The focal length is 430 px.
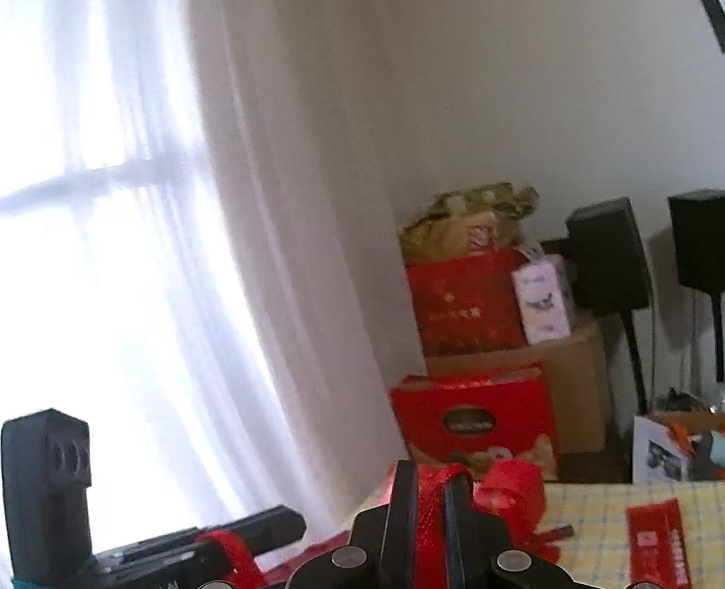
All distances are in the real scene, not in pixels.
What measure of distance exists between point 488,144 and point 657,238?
532mm

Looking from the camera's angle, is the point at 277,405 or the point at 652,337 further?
the point at 652,337

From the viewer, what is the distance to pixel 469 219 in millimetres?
870

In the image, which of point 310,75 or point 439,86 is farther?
point 439,86

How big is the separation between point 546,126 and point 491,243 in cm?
47.0

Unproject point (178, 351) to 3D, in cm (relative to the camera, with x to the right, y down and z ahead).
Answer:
(-28.3, 7.7, 61.6)

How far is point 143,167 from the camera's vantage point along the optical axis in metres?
0.595

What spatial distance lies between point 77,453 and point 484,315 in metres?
0.798

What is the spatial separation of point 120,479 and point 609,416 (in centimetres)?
101.1

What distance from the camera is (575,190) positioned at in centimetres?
104.7

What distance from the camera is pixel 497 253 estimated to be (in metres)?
0.843

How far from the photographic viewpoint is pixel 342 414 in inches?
28.85

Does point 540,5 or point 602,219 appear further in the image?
point 540,5

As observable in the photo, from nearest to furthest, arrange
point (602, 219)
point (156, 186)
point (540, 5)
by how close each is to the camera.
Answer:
point (156, 186) < point (602, 219) < point (540, 5)

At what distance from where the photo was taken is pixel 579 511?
0.434 m

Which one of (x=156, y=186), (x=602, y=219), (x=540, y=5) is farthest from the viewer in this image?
(x=540, y=5)

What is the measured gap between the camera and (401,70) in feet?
3.894

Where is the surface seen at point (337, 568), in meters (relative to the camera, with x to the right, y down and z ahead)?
(-0.006, 0.052, 0.071)

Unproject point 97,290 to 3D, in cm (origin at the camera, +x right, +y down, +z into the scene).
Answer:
(-39.3, -2.0, 55.5)

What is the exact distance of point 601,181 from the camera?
1000 millimetres

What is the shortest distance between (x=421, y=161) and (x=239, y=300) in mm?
780

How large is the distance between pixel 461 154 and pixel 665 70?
639 mm

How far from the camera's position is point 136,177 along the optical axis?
59.1 centimetres
